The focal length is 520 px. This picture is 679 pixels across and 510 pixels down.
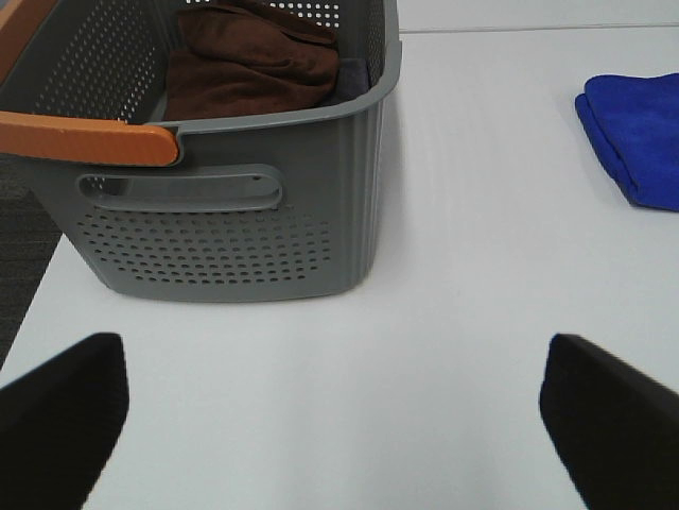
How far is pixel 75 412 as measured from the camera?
0.323 feet

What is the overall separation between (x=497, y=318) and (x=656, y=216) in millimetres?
179

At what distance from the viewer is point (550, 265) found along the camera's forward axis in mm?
423

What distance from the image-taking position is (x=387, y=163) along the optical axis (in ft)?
1.666

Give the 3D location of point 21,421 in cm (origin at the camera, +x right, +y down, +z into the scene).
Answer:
(-5.0, 3.0, 8.3)

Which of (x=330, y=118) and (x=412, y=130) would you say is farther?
(x=412, y=130)

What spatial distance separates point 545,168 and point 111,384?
1.512 feet

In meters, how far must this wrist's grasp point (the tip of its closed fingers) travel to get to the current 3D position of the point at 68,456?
0.055

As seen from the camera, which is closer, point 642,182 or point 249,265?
point 249,265

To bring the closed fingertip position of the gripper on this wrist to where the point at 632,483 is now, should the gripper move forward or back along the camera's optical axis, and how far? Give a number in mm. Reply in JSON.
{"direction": "back", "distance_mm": 31}

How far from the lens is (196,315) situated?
410 mm

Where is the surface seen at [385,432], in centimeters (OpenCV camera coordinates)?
(3.2, 13.2, 34.7)

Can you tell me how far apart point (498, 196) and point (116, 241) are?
31.9 centimetres

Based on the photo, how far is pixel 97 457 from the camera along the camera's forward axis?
0.351ft

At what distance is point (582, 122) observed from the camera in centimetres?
52.5

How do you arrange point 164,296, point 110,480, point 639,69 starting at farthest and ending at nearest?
point 639,69, point 164,296, point 110,480

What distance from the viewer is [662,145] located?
18.15 inches

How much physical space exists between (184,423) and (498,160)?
355 millimetres

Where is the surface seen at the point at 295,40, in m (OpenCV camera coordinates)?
(-0.046, -0.209, 0.578)

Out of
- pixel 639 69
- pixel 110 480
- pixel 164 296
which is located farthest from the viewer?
pixel 639 69

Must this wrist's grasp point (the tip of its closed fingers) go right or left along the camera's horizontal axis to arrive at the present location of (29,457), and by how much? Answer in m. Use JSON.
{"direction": "left", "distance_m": 0.049}

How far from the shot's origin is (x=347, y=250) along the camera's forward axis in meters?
0.359

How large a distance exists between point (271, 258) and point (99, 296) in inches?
6.37

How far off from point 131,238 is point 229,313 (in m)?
0.098

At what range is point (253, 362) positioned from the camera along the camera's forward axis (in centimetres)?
38.2

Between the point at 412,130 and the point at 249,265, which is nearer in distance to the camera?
the point at 249,265

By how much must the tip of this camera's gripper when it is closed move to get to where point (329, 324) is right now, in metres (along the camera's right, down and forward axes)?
(-0.006, 0.039, 0.277)
